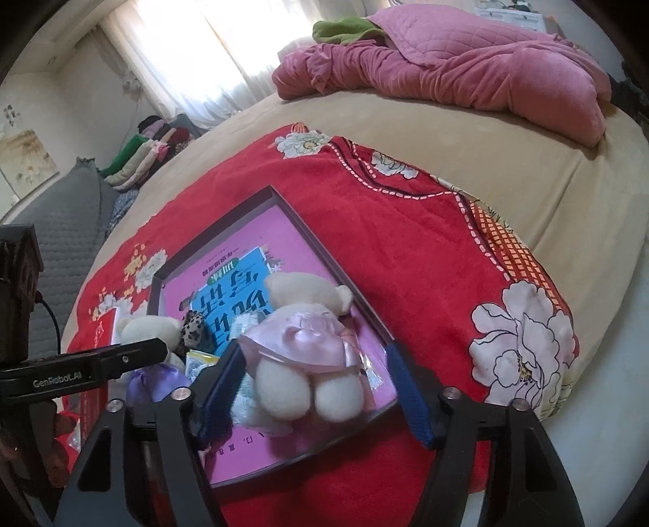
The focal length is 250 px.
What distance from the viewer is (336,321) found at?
13.5cm

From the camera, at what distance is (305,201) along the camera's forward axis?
0.993ft

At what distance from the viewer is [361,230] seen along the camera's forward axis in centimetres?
23.0

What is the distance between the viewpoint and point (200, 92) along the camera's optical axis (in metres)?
1.832

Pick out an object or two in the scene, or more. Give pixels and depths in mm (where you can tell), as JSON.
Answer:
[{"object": "small clear wrapper", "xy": [371, 374]}, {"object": "tan bed", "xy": [507, 170], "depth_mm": 213}, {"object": "crumpled pink quilt", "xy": [466, 69]}, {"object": "pink dress", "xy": [308, 344], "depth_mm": 110}]

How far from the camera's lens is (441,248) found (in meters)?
0.190

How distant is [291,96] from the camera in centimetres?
89.2

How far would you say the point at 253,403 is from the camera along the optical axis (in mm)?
119

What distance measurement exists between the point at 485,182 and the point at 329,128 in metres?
0.380

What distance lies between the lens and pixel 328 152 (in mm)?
367

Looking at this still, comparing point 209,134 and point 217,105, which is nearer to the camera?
point 209,134

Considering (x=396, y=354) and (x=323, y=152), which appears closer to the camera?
(x=396, y=354)

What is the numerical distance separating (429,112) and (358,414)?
50.7 cm

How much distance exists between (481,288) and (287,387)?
0.480 feet

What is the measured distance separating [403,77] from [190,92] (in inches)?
99.27

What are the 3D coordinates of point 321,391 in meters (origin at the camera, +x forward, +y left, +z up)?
(0.102, -0.001, -0.050)

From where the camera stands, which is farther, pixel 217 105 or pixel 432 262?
pixel 217 105

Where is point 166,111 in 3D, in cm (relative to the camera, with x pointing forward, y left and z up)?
(184.9, 162.5, 176.0)
